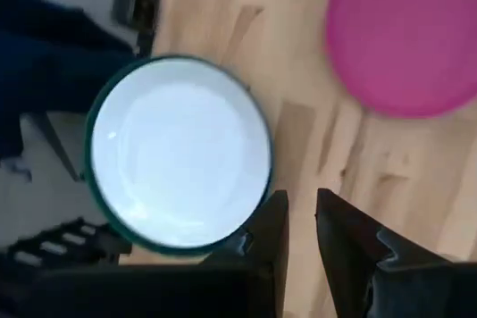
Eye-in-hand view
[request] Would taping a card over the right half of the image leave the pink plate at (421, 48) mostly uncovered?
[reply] no
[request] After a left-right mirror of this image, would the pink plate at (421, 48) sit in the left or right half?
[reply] left
